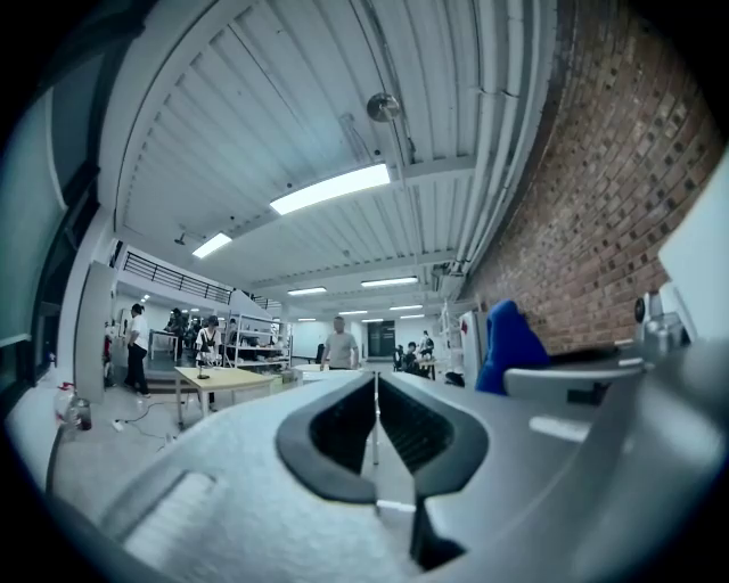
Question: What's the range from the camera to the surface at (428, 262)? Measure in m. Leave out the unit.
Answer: 3.022

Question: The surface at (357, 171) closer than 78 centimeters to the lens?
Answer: no

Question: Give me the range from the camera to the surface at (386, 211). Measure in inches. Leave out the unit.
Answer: 81.4

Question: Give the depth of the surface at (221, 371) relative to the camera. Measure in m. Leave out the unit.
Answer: 1.693

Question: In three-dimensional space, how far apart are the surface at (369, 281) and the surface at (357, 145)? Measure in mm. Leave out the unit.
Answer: 2566

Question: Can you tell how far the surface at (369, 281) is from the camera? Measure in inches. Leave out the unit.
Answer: 139.3

